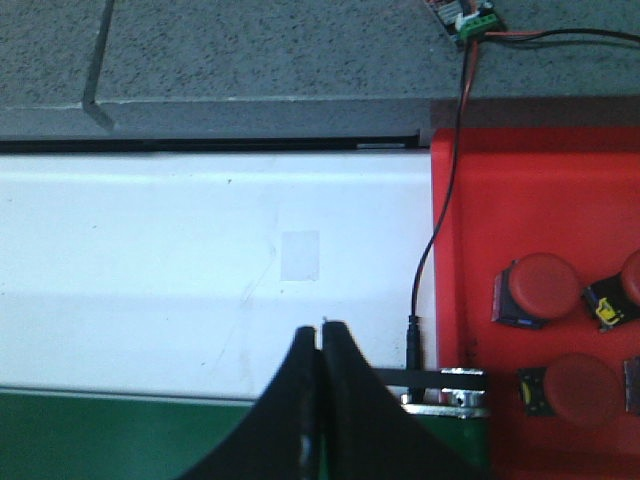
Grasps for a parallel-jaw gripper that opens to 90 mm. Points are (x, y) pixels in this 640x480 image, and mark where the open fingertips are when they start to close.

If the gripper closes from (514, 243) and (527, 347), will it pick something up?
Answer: Yes

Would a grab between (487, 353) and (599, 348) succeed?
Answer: No

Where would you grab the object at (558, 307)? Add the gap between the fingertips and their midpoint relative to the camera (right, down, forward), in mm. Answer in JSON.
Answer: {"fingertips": [[499, 253], [566, 336]], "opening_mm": 61, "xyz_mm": [132, 40, 304]}

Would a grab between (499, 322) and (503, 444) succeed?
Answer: No

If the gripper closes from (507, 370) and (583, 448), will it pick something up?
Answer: Yes

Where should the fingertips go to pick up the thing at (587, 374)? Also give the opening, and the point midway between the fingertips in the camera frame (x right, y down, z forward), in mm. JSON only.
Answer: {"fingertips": [[556, 337], [570, 446]], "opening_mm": 59, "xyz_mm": [141, 93, 285]}

